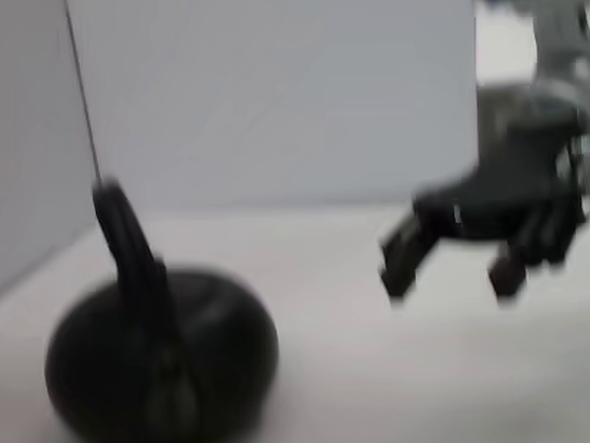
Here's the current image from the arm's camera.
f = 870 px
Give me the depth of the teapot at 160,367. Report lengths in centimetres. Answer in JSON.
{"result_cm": 40.8}
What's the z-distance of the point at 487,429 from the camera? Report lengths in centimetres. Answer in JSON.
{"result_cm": 48.8}
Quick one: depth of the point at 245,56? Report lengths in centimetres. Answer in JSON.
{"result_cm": 86.6}
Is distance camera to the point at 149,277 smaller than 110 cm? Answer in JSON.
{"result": true}
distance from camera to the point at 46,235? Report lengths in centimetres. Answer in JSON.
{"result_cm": 83.4}
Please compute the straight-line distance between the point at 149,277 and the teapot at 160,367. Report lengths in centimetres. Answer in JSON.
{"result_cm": 6.9}
